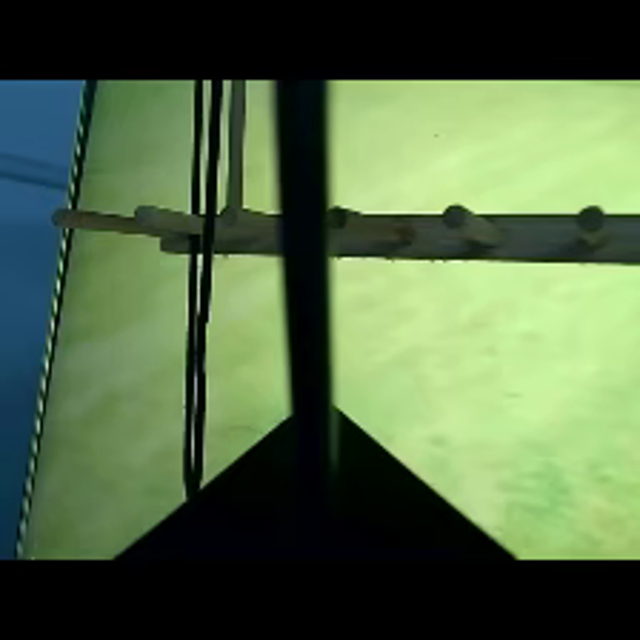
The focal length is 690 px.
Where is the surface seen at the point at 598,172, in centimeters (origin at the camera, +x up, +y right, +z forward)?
(6.6, 12.6, 28.8)

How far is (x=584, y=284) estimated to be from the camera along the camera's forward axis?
29.2cm

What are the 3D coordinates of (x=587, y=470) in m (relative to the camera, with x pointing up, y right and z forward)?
(-0.060, 0.122, 0.290)

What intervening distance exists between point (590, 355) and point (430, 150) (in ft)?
0.384

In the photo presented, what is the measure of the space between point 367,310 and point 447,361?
46 mm

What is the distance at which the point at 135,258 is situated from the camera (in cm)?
39.6

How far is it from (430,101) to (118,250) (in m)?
0.195

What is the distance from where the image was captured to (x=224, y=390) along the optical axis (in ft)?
1.211

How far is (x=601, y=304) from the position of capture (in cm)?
28.9

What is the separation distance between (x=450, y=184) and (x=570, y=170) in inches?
2.02

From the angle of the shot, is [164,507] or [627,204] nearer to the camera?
[627,204]

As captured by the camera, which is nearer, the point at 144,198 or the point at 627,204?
the point at 627,204

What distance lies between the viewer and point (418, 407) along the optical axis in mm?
322

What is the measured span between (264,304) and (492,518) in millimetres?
152

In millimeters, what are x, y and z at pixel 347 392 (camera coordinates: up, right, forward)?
(-31, 24, 338)

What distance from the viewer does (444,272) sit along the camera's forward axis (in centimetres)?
31.8

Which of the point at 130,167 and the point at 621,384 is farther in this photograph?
the point at 130,167

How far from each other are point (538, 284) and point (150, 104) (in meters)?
0.235

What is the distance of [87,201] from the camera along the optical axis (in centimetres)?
40.8

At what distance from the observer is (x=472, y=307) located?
312 millimetres

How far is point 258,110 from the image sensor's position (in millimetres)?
358
